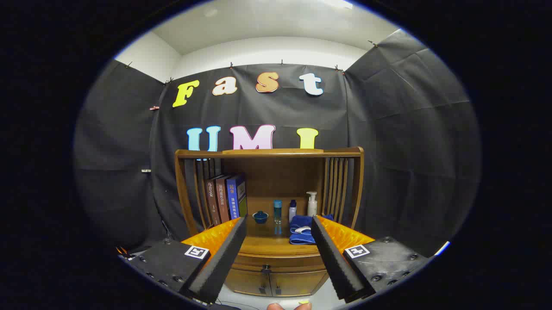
> Is the tabletop at [267, 243] more distant from the camera than 20 cm? Return a boolean.
true
> Is the point at [261, 131] less than 81 cm from the camera? Return a boolean.
false
> Can you tell how far the point at [180, 117] is from the camera? A rough figure will do. Reply in plain English.
Along the camera's viewing axis, the point at [180, 117] is 100 cm out.
> Where along the depth axis is the point at [261, 88], counting from the camera? A rough figure will do. Reply in plain English.
In camera coordinates, the point at [261, 88] has a depth of 100 cm.
> Does the camera see the point at [342, 117] at a greater distance than the point at [295, 198]? Return a boolean.
true
> What is the distance between the camera and the point at [279, 240]? A rough figure will do. Reply in plain English.
The point at [279, 240] is at a depth of 52 cm.
